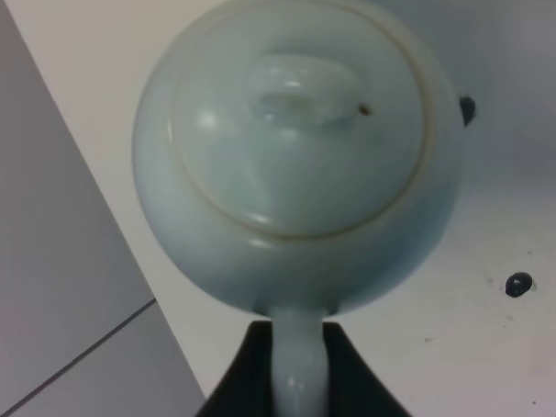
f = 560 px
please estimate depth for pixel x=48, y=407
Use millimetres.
around 419 mm
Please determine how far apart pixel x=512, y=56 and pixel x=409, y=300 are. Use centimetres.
around 11.3 cm
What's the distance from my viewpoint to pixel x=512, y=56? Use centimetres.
around 18.3 cm
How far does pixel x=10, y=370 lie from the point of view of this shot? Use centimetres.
around 40.4 cm
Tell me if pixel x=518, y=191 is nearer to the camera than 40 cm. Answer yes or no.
yes
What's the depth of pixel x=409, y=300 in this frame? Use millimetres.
around 248 mm
